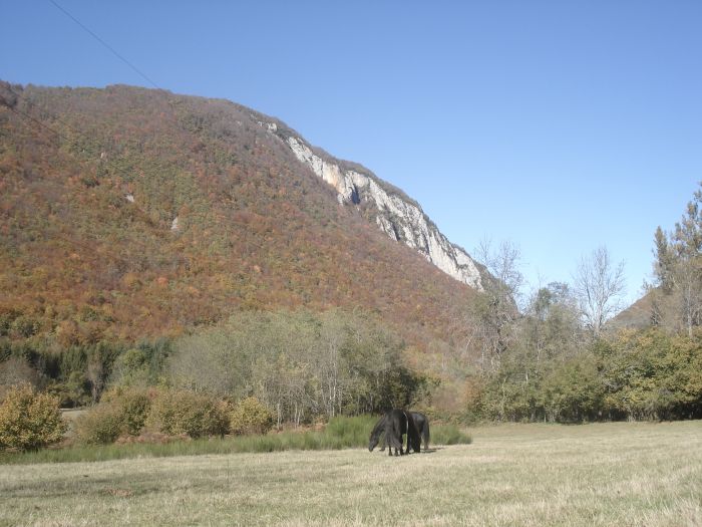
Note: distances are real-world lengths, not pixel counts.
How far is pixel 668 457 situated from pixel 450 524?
9382 millimetres

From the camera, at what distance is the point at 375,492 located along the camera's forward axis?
915 centimetres

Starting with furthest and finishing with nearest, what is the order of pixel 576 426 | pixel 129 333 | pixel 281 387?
pixel 129 333
pixel 281 387
pixel 576 426

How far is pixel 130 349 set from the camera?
234ft

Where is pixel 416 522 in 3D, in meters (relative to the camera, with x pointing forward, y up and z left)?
(6.25, -2.81, -0.71)

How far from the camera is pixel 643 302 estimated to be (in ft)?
209

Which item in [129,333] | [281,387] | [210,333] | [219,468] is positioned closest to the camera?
[219,468]

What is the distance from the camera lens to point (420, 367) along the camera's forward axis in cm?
6041

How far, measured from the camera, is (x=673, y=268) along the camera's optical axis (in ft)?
182

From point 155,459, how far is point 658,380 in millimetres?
31778

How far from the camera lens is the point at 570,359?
4394cm

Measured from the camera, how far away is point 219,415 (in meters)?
31.6

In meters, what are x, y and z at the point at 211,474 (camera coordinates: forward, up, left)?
(13.63, -4.98, 3.31)

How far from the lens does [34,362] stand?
68.5 metres

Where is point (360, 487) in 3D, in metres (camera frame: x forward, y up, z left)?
(10.05, -3.90, -0.17)

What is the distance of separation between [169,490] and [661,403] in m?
35.2

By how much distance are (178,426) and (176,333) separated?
48.1 meters

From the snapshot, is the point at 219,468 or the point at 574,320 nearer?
the point at 219,468

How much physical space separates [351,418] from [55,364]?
188ft

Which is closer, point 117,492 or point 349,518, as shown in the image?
point 349,518

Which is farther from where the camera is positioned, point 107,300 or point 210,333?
point 107,300

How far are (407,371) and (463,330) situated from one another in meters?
6.44

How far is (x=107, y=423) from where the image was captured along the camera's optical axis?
27688 mm
